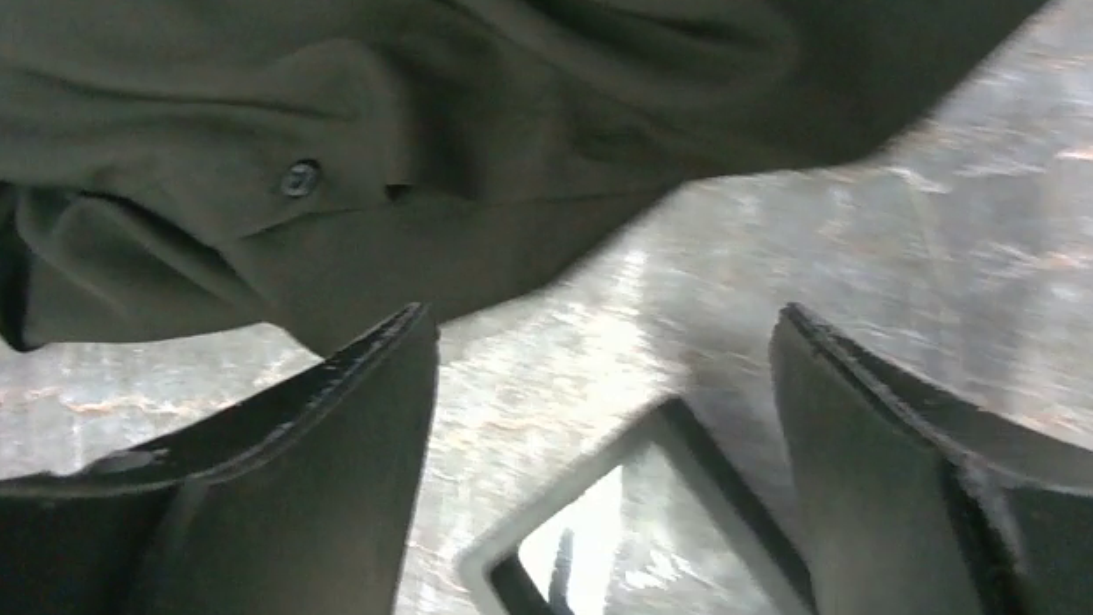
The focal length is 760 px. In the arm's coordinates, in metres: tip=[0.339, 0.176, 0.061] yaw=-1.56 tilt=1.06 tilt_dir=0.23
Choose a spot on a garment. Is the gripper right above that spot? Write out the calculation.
Garment: pixel (317, 55)
Spot straight below the gripper: (679, 321)
Offset right in the picture ≈ -0.096 m
Offset up in the picture ≈ 0.075 m
Picture right, in the arm's axes = (cos(yaw), sin(yaw)) = (cos(-1.56), sin(-1.56)) = (0.011, -1.000)
Picture up, in the arm's axes = (-sin(yaw), cos(yaw)) = (1.000, 0.011)
Move = offset right · picture right + offset up · picture up = -0.096 · (0.011, -1.000) + 0.075 · (1.000, 0.011) = (0.074, 0.097) m
New position = tip + move = (0.339, 0.176) + (0.074, 0.097) = (0.413, 0.273) m
Length of the move = √(0.074² + 0.097²) = 0.122 m
Lined up (within 0.02 m)? 0.122 ≥ 0.02, so no
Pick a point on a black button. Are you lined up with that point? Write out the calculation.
Black button: pixel (301, 178)
Spot straight below the gripper: (679, 321)
Offset right in the picture ≈ -0.115 m
Offset up in the picture ≈ 0.043 m
Picture right, in the arm's axes = (cos(yaw), sin(yaw)) = (cos(-1.56), sin(-1.56)) = (0.011, -1.000)
Picture up, in the arm's axes = (-sin(yaw), cos(yaw)) = (1.000, 0.011)
Move = offset right · picture right + offset up · picture up = -0.115 · (0.011, -1.000) + 0.043 · (1.000, 0.011) = (0.042, 0.115) m
New position = tip + move = (0.339, 0.176) + (0.042, 0.115) = (0.381, 0.291) m
Length of the move = √(0.042² + 0.115²) = 0.122 m
Lined up (within 0.02 m)? 0.122 ≥ 0.02, so no
